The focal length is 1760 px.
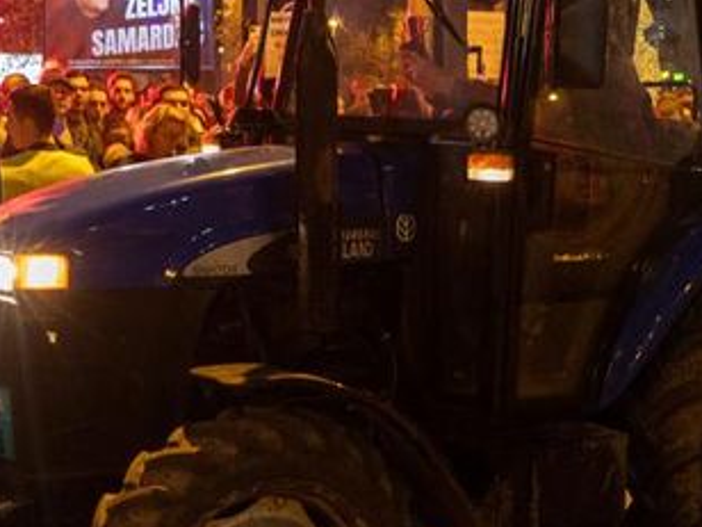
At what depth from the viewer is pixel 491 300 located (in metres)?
5.85

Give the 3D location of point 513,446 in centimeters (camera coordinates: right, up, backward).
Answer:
(55, -62, -594)

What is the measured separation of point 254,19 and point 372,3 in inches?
34.1

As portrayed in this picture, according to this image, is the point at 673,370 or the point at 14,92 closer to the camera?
the point at 673,370

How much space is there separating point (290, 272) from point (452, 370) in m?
0.71

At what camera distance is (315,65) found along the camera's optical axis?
513 cm

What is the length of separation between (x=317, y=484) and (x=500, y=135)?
51.9 inches

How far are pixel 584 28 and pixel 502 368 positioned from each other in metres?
1.16

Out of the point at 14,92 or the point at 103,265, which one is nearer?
the point at 103,265

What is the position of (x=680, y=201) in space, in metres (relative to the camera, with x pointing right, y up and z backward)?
(1.19, 0.22, -6.31)

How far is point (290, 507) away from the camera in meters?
5.29

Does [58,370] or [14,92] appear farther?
[14,92]

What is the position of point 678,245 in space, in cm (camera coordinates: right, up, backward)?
(115, 6, -614)

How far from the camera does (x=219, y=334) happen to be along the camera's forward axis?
567cm

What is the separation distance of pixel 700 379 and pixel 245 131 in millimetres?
1892

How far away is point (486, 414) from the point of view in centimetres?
597

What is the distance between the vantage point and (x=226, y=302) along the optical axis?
18.6ft

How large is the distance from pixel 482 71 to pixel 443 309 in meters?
0.80

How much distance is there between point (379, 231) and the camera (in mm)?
5802

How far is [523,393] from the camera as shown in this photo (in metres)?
6.02

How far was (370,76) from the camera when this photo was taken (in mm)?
6074
